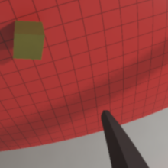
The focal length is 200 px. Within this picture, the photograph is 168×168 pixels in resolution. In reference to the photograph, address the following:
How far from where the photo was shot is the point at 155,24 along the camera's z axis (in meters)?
0.252

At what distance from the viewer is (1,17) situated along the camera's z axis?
190 mm

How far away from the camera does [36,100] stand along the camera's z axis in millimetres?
295

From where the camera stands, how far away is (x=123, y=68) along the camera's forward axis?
11.52 inches

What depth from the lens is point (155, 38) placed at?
0.270 metres

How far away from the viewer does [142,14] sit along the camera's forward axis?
0.237 meters

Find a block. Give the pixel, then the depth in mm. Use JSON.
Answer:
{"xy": [28, 39], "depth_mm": 186}

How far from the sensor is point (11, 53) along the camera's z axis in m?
0.225

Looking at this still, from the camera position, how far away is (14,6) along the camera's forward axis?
18.6 centimetres
